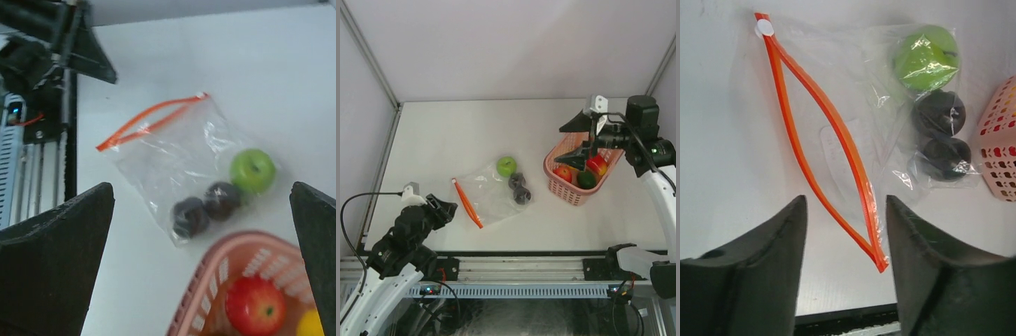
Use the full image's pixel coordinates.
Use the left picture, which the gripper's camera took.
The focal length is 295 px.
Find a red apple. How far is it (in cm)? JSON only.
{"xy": [256, 305], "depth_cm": 37.7}
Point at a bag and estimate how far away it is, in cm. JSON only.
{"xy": [165, 156], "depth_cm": 56.8}
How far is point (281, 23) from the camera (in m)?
0.796
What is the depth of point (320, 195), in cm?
12.3
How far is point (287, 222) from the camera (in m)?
0.514
